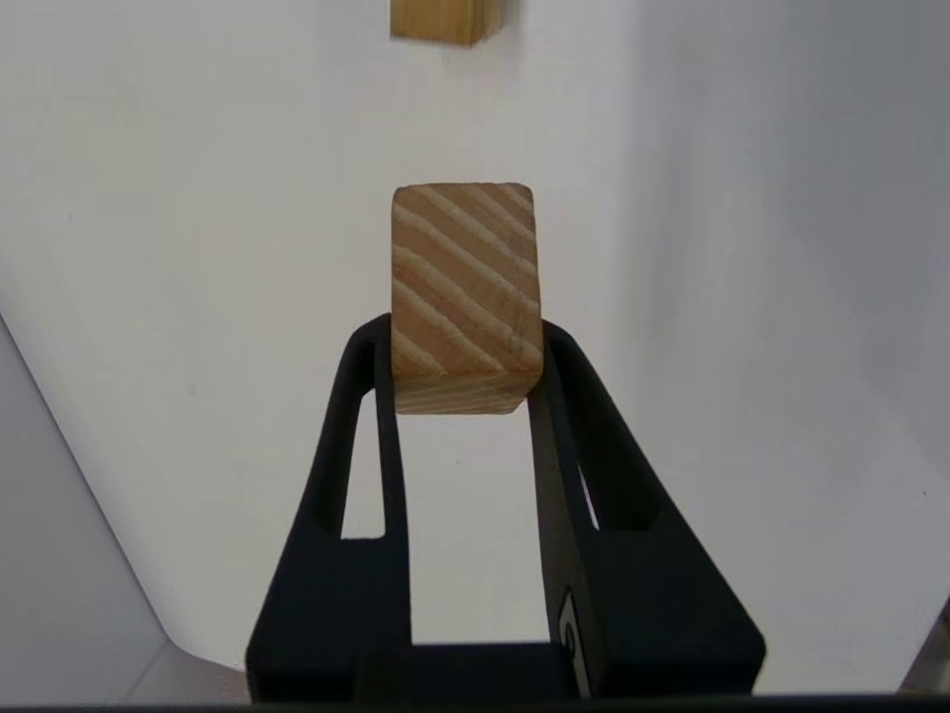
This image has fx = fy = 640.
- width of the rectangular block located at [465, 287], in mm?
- 25 millimetres
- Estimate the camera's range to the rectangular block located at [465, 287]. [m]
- 0.109 metres
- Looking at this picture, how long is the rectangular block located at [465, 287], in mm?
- 43 millimetres
